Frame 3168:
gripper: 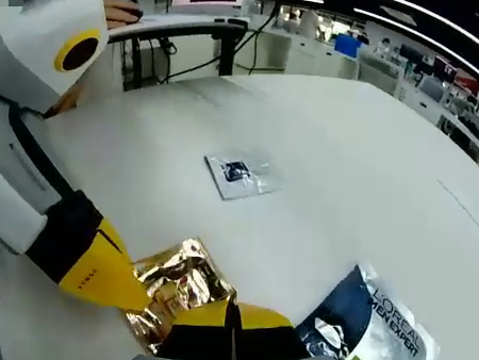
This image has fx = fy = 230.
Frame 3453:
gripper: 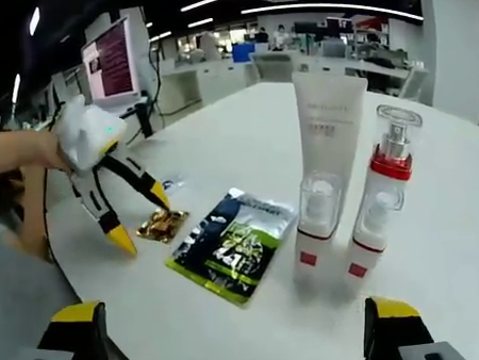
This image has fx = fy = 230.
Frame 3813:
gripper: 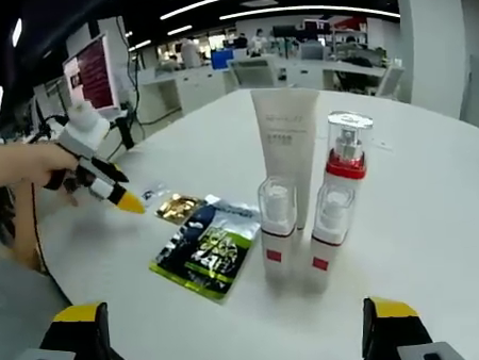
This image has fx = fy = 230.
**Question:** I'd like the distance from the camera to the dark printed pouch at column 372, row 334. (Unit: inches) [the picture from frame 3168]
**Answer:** Roughly 4.1 inches.

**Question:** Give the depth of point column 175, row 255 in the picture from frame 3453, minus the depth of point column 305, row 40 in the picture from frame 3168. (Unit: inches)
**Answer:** -78.5 inches.

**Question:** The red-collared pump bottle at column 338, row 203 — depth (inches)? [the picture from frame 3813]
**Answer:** Roughly 6.1 inches.

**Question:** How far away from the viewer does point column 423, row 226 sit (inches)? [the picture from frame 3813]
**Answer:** Roughly 10.0 inches.

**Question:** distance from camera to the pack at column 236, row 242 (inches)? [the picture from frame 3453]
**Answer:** Roughly 10.6 inches.

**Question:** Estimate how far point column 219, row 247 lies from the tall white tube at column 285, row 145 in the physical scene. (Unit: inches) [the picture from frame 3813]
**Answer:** Roughly 6.3 inches.

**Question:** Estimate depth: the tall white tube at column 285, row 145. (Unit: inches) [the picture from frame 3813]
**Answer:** Roughly 8.1 inches.

